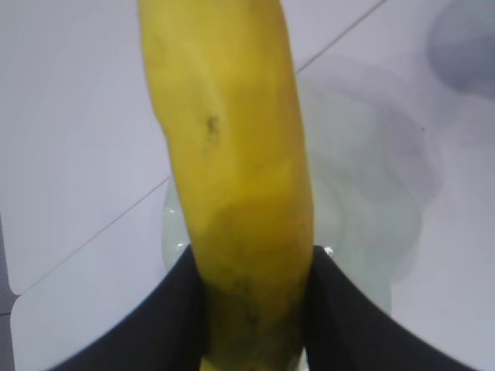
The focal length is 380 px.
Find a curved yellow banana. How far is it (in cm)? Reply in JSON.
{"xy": [219, 62], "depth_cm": 7.7}
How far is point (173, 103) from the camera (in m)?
0.082
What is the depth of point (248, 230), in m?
0.088
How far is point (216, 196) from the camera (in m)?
0.086
